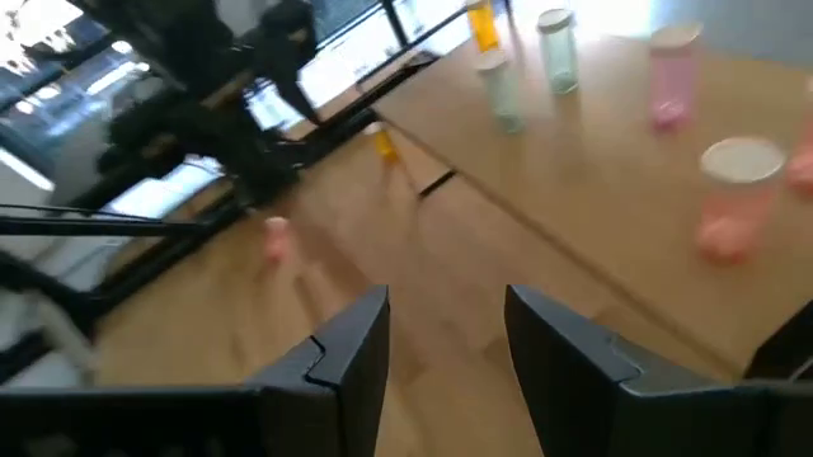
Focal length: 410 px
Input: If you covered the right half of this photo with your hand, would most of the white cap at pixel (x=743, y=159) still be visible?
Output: No
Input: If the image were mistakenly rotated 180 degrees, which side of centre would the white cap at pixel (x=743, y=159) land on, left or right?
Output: Left
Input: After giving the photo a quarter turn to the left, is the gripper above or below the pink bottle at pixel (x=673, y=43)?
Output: Below
